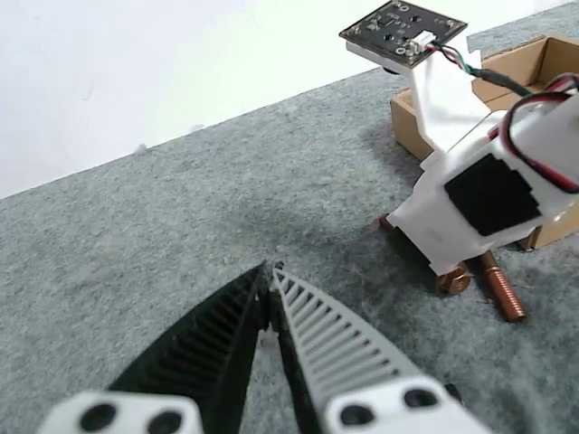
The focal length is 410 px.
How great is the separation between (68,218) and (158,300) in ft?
0.526

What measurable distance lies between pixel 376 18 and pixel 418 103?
4.3 cm

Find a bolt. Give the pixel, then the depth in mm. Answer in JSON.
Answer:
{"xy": [502, 291], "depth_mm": 217}

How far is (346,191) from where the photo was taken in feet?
1.039

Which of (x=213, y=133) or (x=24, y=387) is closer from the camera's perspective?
(x=24, y=387)

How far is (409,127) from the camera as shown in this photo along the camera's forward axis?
0.316 m

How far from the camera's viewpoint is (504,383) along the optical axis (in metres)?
0.189

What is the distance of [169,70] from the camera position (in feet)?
1.320

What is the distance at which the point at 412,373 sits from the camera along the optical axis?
81mm

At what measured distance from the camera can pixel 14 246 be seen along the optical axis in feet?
1.180

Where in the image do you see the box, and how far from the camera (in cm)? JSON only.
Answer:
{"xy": [520, 68], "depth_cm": 35.0}

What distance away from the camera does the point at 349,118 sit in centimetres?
39.6

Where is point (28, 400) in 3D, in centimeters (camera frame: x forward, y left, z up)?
(23.9, 15.4, -10.6)

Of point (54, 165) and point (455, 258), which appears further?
point (54, 165)

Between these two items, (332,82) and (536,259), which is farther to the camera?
(332,82)

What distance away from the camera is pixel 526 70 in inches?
13.91

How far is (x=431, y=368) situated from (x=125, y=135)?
14.47 inches

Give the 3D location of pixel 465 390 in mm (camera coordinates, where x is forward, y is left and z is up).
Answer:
(191, -82, -80)

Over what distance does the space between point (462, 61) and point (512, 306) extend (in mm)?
125
